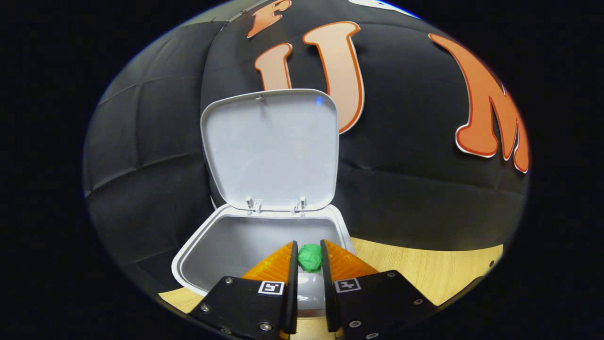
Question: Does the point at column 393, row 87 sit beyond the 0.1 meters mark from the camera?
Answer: Yes

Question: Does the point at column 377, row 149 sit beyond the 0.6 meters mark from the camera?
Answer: No

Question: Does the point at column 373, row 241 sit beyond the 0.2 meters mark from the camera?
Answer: Yes

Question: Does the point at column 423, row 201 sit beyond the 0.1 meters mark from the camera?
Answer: Yes

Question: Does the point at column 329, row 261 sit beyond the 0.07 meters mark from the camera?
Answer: Yes

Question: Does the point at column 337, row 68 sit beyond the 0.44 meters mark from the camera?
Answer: No

